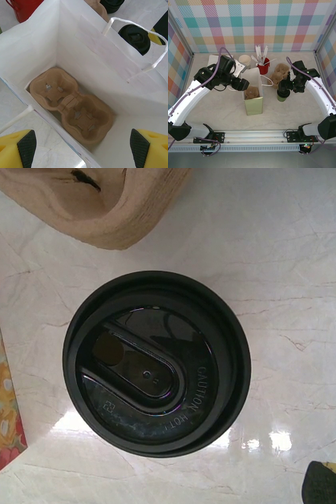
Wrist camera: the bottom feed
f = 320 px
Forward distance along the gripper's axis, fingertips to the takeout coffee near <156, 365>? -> 5.4 centimeters
